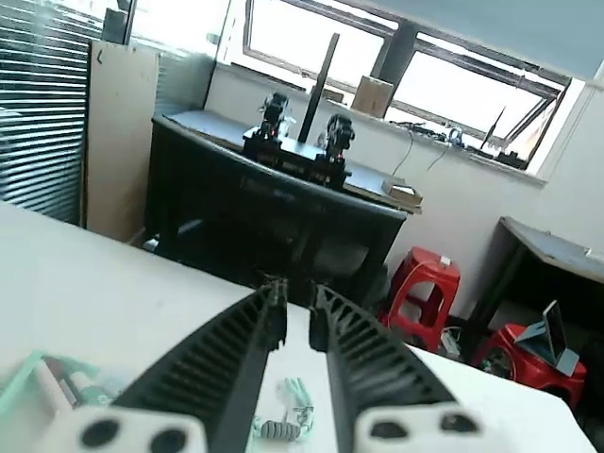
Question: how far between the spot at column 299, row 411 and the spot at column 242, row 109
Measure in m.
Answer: 2.205 metres

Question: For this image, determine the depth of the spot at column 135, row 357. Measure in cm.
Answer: 46.5 centimetres

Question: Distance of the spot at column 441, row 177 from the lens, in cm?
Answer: 246.7 centimetres

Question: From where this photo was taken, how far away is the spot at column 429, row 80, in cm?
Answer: 239.8 centimetres

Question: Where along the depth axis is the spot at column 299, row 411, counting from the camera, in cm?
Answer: 47.7 centimetres

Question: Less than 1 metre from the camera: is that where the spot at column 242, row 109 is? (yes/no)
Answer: no

